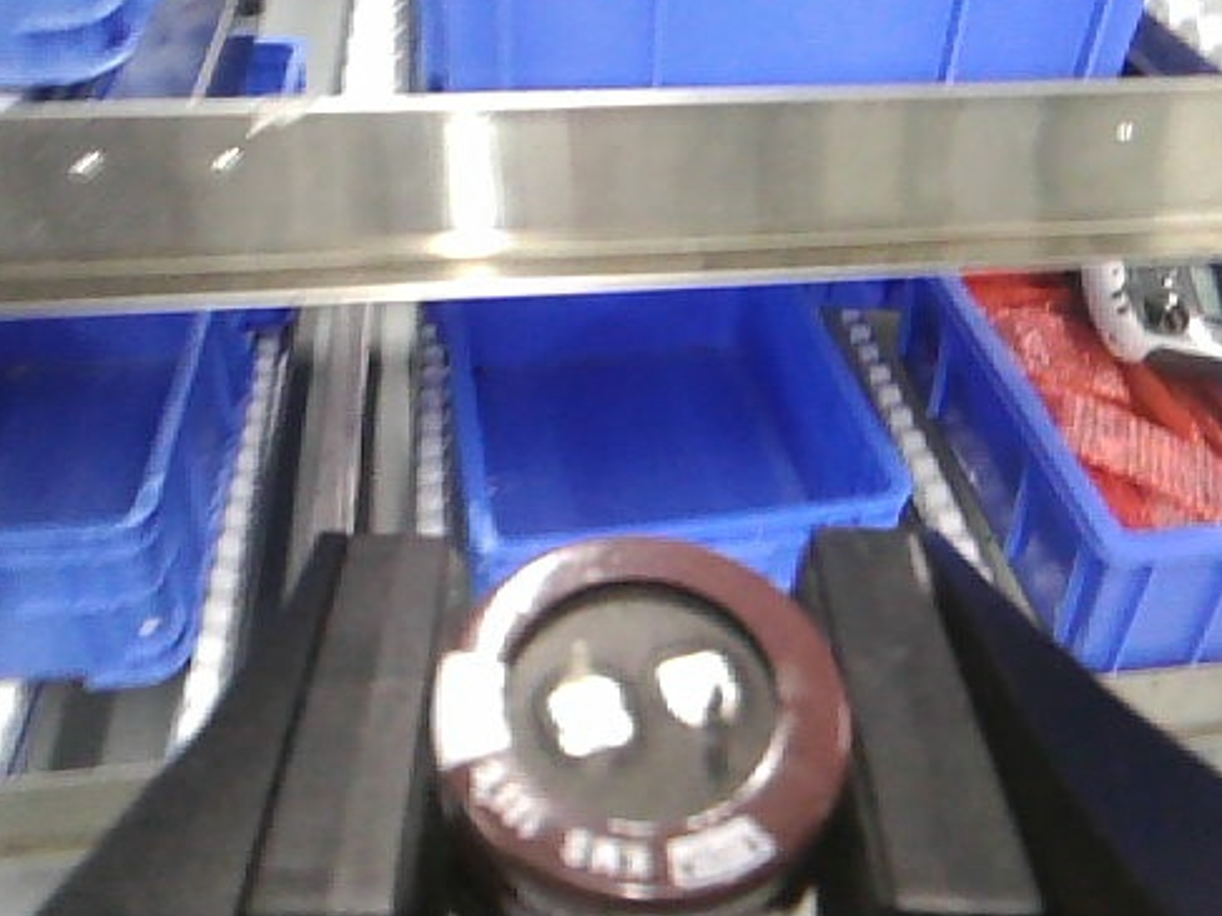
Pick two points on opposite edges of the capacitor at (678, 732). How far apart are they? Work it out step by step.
True size ~ 2.9 cm
Edge pixels: (432, 732), (851, 732)
Size in the image = 851 - 432 = 419 px
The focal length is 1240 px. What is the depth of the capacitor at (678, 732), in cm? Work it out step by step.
Distance from the camera = focal length * true size / size in the image = 1240 * 2.9 / 419 = 8.6 cm
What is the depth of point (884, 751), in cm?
8.8
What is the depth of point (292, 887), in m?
0.074
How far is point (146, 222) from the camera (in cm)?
53.6
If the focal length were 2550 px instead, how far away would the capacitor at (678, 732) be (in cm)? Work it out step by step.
Distance from the camera = focal length * true size / size in the image = 2550 * 2.9 / 419 = 17.6 cm
